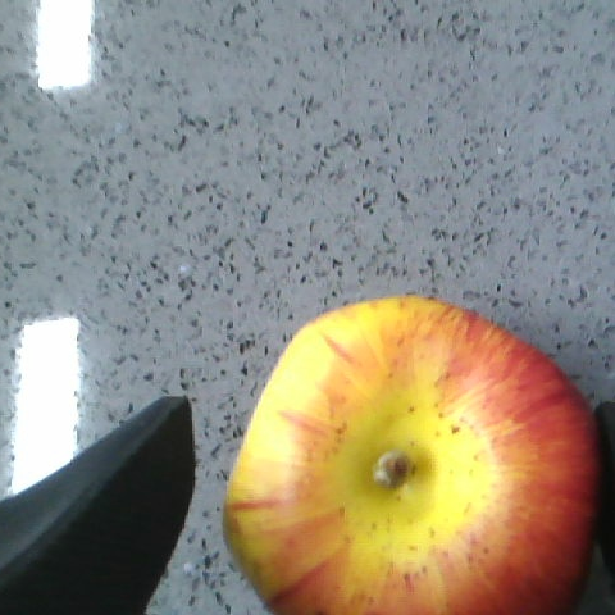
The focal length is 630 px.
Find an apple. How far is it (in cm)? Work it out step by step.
Position in the image: (415, 474)
Edges: (238, 455), (597, 455)
Apparent size = 597 - 238 = 359 px
Real size: about 6.1 cm
Distance from the camera = focal length * real size / apparent size = 630 * 6.1 / 359 = 10.7 cm
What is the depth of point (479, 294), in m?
0.18
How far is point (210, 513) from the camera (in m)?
0.16
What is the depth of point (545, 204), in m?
0.18
